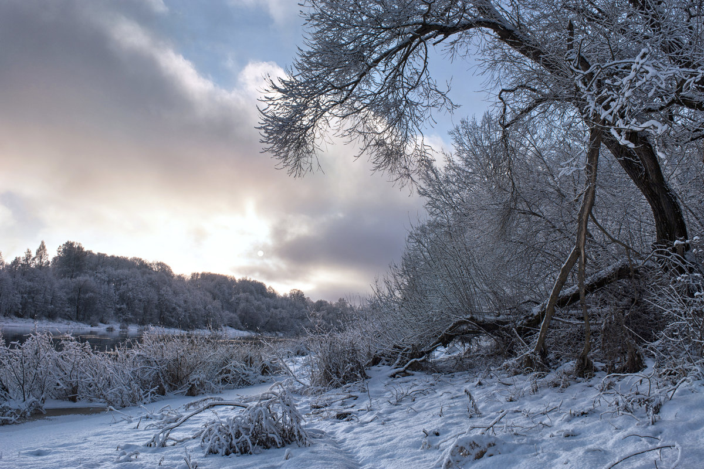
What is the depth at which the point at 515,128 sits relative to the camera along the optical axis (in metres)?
5.35

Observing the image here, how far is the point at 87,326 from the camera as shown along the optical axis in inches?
2052

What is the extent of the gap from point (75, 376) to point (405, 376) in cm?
612

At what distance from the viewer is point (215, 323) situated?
6694 centimetres

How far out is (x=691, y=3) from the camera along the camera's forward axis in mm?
3318

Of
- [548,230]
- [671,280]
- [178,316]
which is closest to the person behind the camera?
[671,280]

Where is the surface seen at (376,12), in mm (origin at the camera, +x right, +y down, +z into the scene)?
(319, -2919, 4891)

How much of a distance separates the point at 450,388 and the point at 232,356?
22.6ft

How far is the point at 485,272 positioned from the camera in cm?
666

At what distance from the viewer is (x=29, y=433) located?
435cm

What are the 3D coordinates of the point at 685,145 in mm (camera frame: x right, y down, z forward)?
(3870, -1038, 4328)

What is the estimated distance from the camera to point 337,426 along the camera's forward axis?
4.23m

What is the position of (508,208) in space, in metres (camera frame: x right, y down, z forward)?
(2.57, -0.42, 6.11)

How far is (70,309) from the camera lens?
175ft

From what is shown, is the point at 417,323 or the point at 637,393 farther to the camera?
the point at 417,323

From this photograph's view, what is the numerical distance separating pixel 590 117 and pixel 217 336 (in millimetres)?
11519

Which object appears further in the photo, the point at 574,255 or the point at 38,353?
the point at 38,353

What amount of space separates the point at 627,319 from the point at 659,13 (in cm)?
308

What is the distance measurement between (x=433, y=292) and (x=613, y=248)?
2.95 metres

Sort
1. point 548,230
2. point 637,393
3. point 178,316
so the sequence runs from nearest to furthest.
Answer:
point 637,393, point 548,230, point 178,316

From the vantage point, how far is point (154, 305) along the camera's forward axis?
6588cm

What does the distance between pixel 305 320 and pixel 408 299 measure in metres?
60.0

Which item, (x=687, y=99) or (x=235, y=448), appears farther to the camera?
(x=687, y=99)
